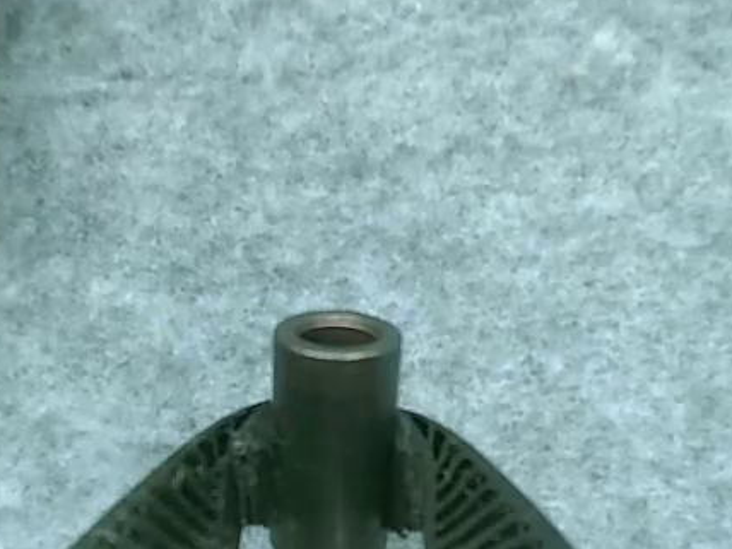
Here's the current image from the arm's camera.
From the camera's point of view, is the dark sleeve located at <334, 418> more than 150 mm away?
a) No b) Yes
a
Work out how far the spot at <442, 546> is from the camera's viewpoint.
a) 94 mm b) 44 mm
a
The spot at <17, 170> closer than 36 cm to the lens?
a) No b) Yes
b
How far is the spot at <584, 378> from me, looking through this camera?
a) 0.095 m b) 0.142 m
b
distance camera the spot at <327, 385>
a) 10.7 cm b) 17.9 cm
a
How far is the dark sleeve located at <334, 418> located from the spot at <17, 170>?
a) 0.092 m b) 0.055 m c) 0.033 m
a
